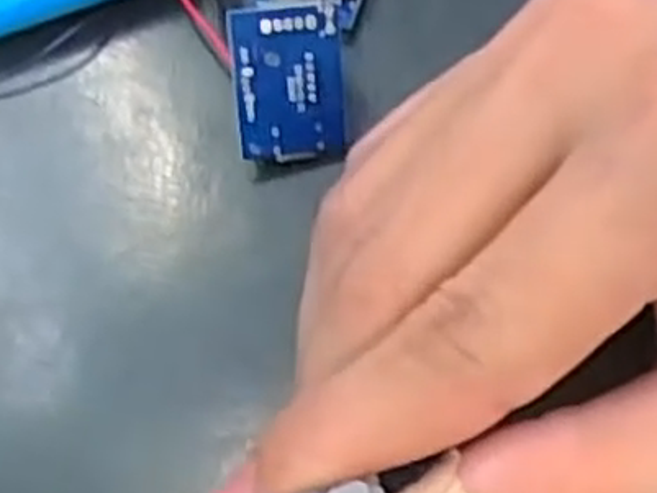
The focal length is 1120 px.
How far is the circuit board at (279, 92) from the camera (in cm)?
21.9
